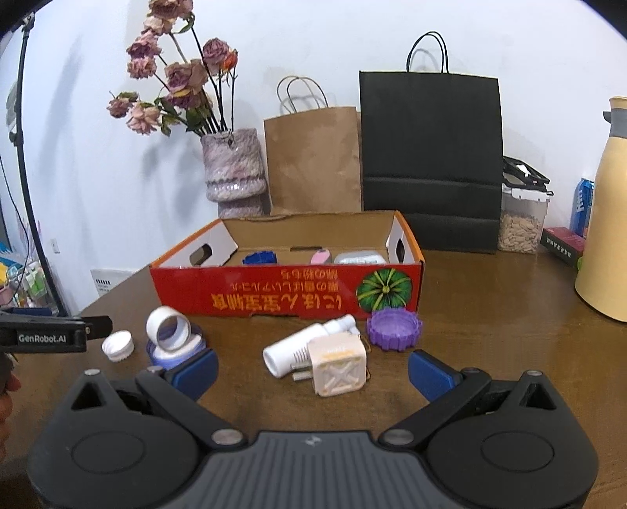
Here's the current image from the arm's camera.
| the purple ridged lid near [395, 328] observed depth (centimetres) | 27.5 |
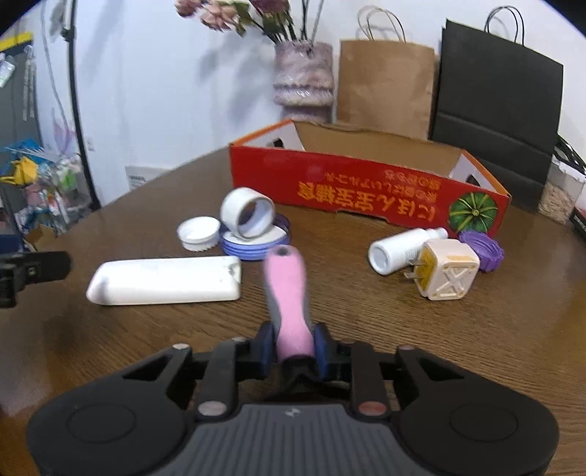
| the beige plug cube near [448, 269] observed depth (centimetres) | 18.2 |
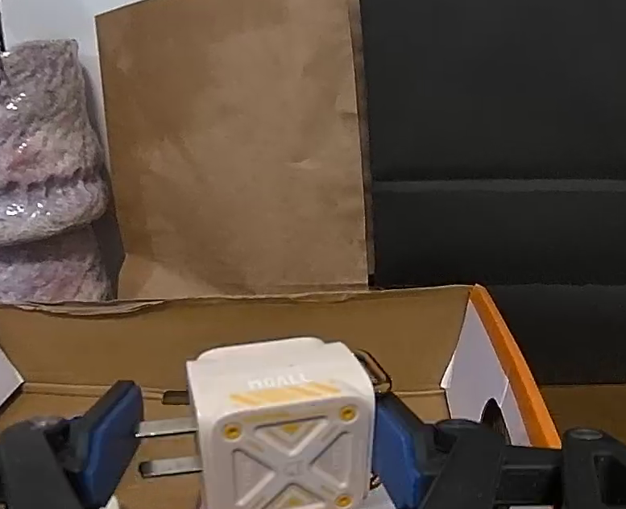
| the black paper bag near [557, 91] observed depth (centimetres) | 31.3 |
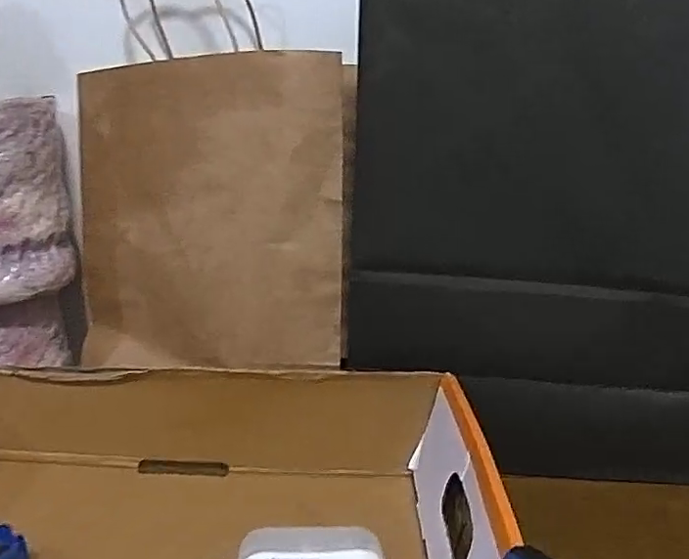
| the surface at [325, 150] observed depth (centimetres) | 49.5 |
